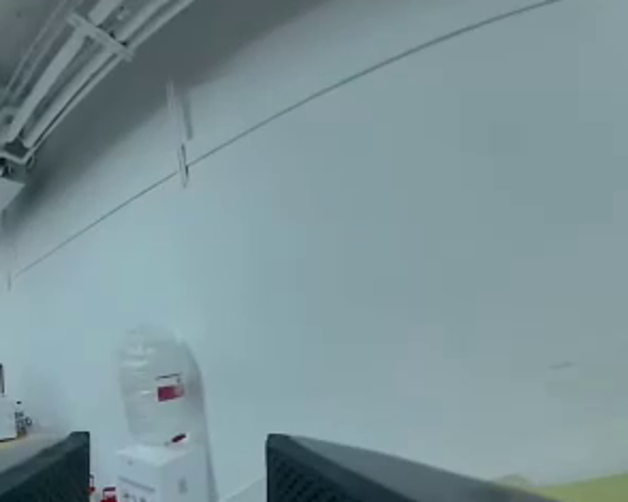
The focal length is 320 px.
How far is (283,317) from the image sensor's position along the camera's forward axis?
123.6cm

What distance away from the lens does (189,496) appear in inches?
40.26

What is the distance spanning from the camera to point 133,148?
1813 millimetres

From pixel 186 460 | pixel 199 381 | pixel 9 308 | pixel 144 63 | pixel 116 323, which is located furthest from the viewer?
pixel 9 308

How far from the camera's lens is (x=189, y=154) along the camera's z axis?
1.595 metres

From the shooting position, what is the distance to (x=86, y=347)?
65.31 inches

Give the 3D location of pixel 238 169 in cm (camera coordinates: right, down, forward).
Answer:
(-32.6, -37.6, 145.0)

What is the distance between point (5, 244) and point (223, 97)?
3.337 m

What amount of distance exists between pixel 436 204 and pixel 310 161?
49.5 centimetres

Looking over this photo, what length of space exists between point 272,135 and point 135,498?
1648 mm

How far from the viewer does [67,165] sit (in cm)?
219.2

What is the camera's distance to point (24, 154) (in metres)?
1.809

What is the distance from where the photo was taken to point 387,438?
1.012 meters

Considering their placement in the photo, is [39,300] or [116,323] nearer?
[116,323]

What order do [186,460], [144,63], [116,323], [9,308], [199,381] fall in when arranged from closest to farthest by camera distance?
[186,460] → [199,381] → [116,323] → [144,63] → [9,308]

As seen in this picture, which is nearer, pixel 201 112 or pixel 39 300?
pixel 201 112

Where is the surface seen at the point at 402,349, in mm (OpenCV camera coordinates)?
(293, 303, 1068)

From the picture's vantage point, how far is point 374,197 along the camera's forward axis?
1.203 metres

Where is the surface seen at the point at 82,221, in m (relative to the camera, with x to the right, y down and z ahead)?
(-1.635, -0.263, 1.921)

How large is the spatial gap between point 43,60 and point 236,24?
4.892 ft

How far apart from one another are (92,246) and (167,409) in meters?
1.335

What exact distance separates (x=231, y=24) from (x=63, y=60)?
982mm

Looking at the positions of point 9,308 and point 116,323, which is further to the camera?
point 9,308
